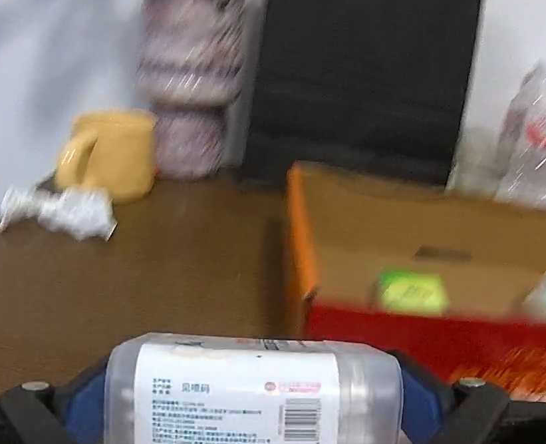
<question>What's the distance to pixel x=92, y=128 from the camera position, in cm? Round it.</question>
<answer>48 cm.</answer>
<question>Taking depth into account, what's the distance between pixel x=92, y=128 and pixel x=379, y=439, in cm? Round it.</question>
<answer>45 cm.</answer>
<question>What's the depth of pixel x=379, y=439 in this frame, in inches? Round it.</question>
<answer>5 in.</answer>
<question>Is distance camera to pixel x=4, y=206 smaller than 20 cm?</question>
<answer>No.</answer>
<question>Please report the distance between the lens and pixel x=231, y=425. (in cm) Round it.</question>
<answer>11 cm.</answer>
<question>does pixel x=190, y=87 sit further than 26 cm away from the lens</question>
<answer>Yes.</answer>
